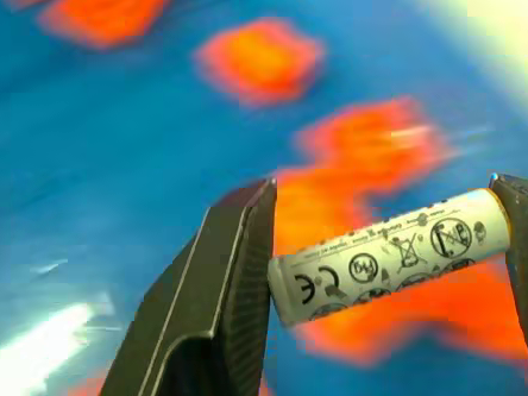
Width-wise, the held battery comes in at 13 millimetres.
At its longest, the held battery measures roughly 47 millimetres.
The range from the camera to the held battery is 88 millimetres.
